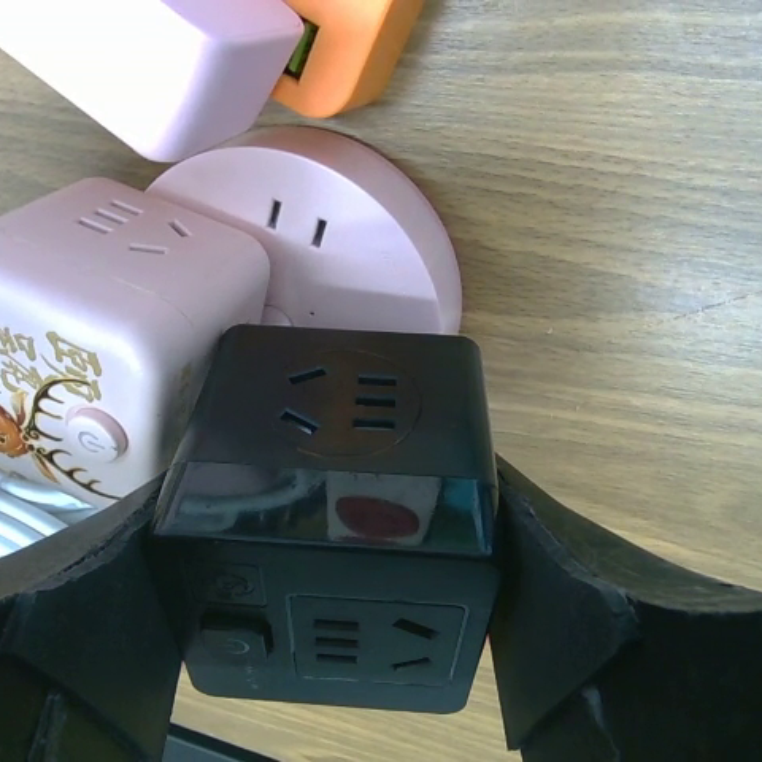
The object referred to as the black cube socket is roughly 3.1 inches long.
Of the orange block and the black cube socket, the camera is farther from the orange block.
The black cube socket measures 2.2 inches across.
